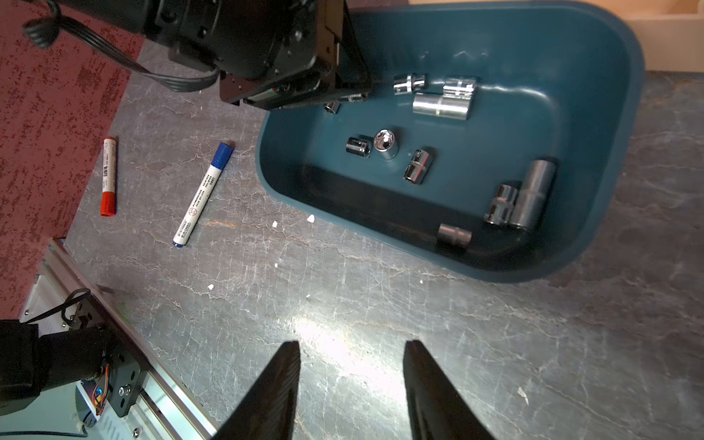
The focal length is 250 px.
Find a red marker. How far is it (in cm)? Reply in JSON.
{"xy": [111, 142], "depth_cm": 45.7}
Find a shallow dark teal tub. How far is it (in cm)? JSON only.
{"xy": [553, 57], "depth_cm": 17.0}
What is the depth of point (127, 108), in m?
0.48
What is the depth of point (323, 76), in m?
0.15
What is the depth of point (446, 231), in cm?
19.9
